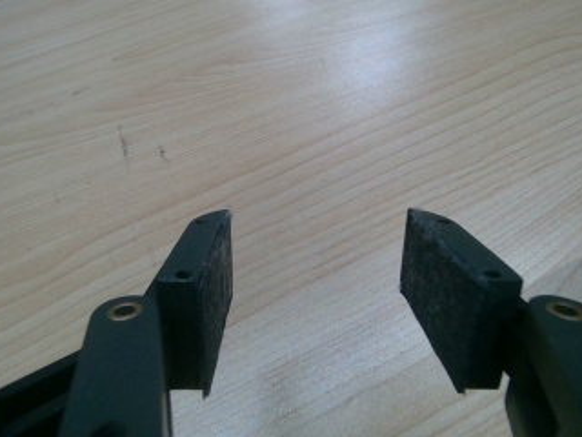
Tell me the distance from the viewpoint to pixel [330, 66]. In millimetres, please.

Close to 260 millimetres.

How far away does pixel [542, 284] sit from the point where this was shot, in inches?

Around 6.5 inches.

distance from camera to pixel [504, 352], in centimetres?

It's 7.3 centimetres away.

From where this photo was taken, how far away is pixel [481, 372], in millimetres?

76 millimetres, roughly.

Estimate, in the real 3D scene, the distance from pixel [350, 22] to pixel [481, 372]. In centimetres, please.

27.2 centimetres or so.

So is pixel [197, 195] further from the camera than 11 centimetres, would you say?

yes

